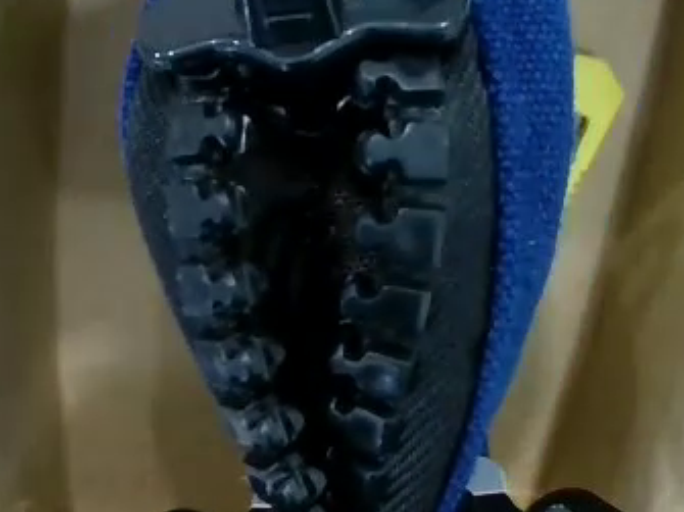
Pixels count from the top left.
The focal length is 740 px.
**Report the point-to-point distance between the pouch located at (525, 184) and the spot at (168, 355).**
176 mm

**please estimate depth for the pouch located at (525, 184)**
79 mm

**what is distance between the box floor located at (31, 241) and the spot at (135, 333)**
53 mm

